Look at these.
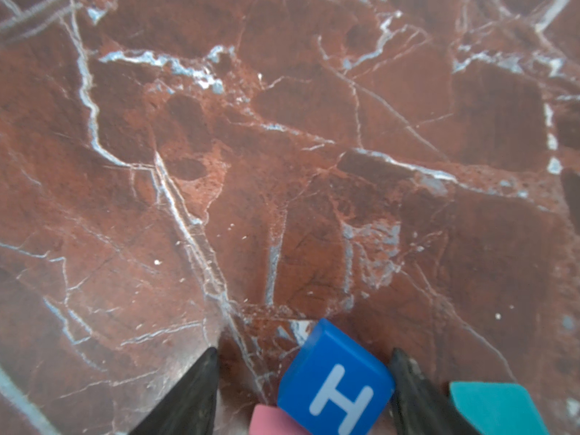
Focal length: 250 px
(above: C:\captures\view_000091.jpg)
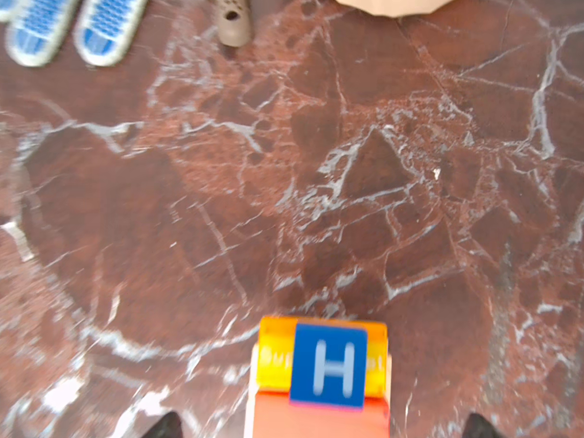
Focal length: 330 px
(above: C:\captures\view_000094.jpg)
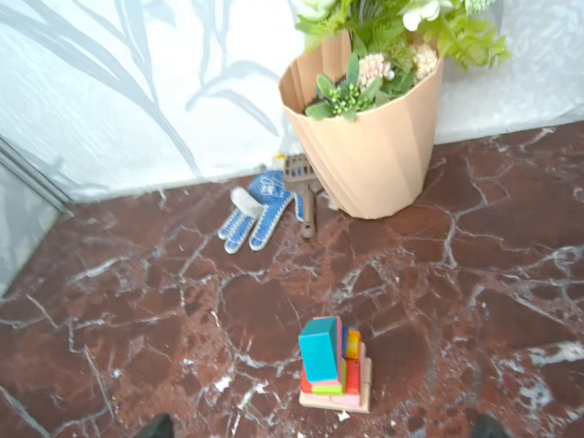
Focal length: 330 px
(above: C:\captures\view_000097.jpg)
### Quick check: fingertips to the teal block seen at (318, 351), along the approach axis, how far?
16.0 centimeters.

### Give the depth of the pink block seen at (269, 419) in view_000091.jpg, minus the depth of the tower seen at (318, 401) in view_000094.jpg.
-3.4 centimeters.

